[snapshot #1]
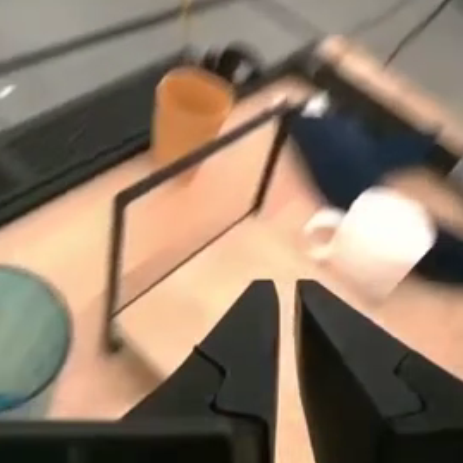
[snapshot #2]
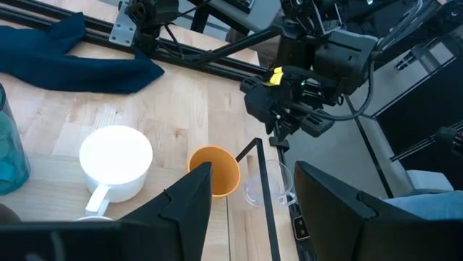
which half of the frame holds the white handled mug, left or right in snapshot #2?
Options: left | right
left

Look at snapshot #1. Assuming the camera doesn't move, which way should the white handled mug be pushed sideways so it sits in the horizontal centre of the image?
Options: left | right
left

